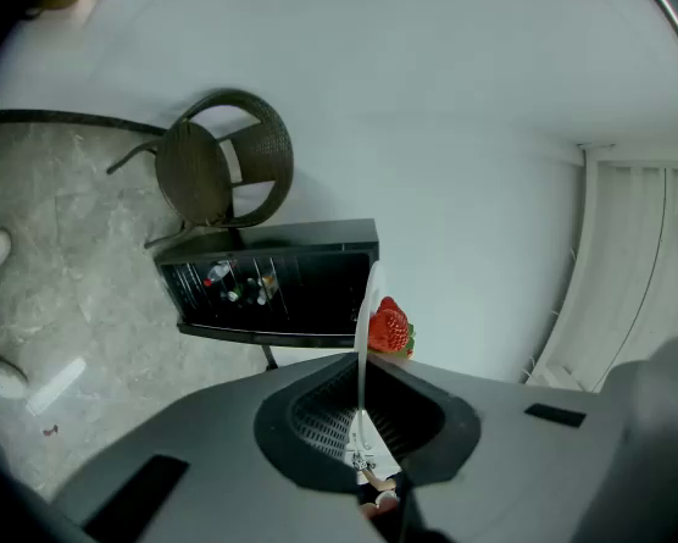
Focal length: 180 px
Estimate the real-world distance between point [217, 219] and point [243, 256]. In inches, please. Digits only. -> 11.3
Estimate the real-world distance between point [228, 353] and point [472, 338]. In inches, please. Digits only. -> 73.6
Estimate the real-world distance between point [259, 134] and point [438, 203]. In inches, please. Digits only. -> 39.2
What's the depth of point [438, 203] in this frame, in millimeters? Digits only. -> 935
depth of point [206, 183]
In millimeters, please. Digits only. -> 647
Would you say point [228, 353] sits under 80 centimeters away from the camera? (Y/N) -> N
